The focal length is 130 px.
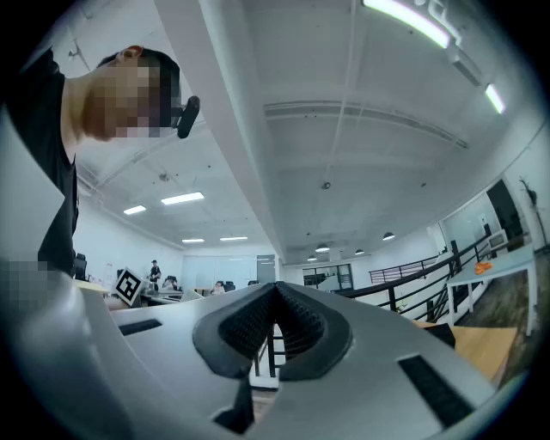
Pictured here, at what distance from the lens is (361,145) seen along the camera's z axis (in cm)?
233.5

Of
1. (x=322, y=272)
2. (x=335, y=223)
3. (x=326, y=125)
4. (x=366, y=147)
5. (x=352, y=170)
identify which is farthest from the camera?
(x=322, y=272)

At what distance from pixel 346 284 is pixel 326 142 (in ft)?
26.23

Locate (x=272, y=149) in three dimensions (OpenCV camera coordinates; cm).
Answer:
(-5.7, -143.7, 249.9)

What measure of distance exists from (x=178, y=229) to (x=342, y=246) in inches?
371.75

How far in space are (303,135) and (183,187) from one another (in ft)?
11.71

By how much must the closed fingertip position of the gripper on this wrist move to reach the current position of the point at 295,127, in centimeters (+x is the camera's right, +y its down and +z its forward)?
(36.5, -172.3, 198.4)

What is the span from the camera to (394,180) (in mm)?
3196

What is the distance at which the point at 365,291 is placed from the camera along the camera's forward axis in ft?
3.63

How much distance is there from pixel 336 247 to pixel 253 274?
194.84 inches

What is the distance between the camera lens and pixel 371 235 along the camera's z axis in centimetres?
715.3

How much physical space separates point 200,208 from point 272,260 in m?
3.87

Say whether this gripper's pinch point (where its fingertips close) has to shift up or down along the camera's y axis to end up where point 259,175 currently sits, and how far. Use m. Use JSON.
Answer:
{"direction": "up", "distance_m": 0.564}

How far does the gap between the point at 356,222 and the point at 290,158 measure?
4822 millimetres

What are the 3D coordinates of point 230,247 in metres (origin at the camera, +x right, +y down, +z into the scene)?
(-2.294, 1.493, 6.390)

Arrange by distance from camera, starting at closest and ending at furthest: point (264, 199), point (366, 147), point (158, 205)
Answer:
point (264, 199) → point (366, 147) → point (158, 205)

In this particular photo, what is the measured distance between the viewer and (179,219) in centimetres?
514.1

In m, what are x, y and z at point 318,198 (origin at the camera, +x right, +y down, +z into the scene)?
(1.385, -0.671, 4.078)

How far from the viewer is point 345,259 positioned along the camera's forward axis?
7.28 metres

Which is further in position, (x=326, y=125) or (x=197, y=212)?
(x=197, y=212)

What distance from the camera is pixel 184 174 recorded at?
2958mm

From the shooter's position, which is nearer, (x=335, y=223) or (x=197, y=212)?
(x=197, y=212)

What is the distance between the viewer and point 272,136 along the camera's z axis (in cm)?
225.1

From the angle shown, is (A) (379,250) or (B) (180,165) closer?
(B) (180,165)

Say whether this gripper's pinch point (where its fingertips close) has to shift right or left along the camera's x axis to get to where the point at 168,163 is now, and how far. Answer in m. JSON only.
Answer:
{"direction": "left", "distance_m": 2.615}

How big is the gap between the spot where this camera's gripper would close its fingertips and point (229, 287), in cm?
564.0

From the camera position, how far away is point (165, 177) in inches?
77.86
